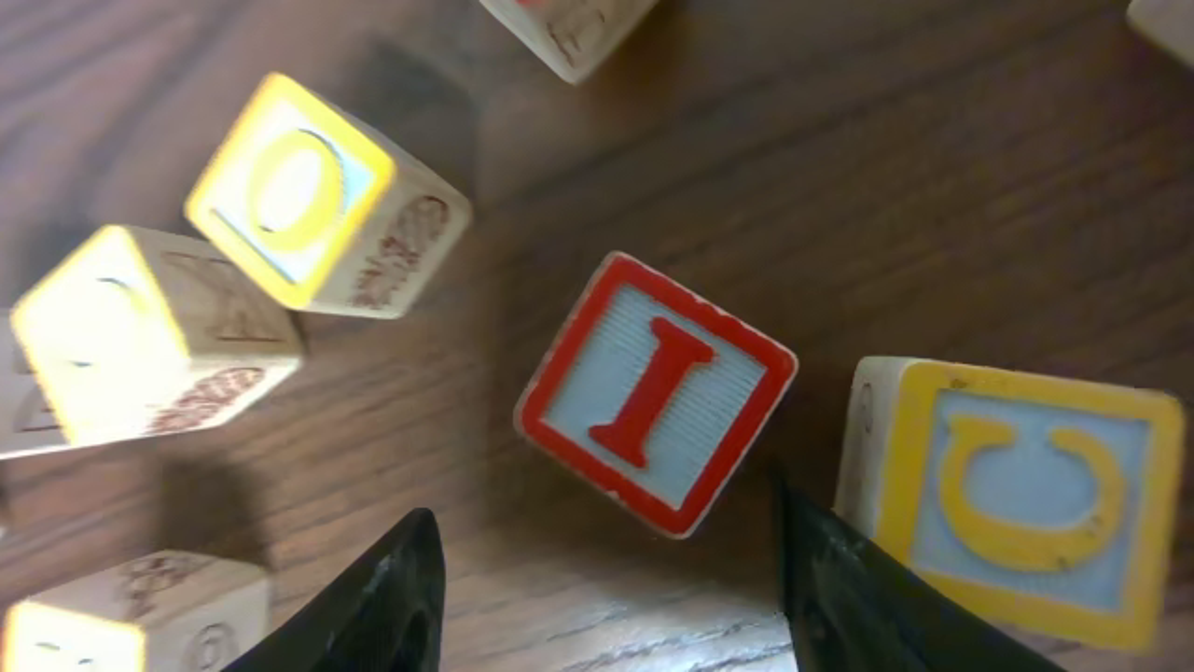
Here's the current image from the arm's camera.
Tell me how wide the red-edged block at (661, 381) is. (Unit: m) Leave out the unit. 0.030
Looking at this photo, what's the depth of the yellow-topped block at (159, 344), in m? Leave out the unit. 0.101
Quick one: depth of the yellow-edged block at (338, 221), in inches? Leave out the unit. 3.7
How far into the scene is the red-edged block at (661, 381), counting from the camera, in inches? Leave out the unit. 3.2
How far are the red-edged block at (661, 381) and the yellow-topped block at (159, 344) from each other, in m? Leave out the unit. 0.085
